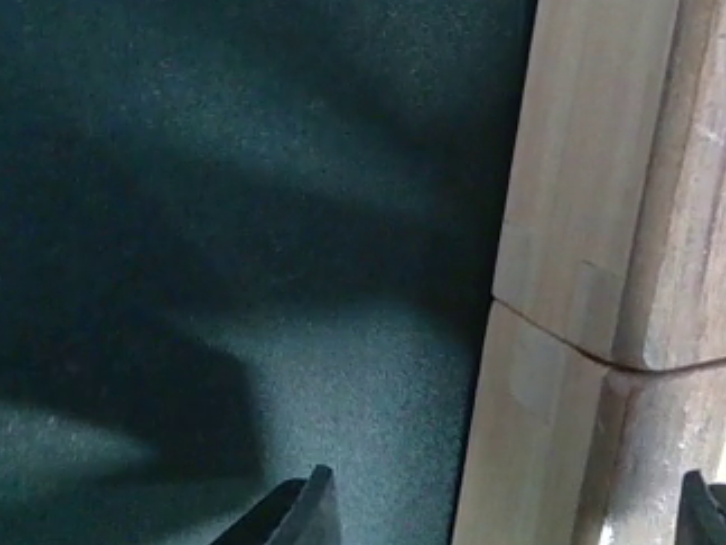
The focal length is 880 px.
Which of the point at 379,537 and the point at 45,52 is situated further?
the point at 379,537

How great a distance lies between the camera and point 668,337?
3.57 inches

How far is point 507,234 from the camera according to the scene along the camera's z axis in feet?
0.346

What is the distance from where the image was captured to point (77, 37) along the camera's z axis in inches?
3.07

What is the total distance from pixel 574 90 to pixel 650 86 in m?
0.011

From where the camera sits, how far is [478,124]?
10.1cm

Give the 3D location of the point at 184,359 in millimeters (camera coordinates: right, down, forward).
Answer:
(-18, 9, 94)

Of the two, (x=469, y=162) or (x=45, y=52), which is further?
(x=469, y=162)

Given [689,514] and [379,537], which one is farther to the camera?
[379,537]

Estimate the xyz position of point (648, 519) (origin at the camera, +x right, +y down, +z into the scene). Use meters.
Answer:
(0.033, 0.029, 0.101)

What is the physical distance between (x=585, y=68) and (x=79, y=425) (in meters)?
0.062

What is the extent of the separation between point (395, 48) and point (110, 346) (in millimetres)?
41

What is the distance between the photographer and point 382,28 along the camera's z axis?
0.298ft

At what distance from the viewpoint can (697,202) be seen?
8.6cm

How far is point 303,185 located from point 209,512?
0.123ft

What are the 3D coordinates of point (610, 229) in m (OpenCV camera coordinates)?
(0.026, -0.004, 0.090)

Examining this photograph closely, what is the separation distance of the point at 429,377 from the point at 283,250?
27mm

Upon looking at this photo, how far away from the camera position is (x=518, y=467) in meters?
0.106

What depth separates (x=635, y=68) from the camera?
0.278 feet

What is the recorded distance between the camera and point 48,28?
77 mm
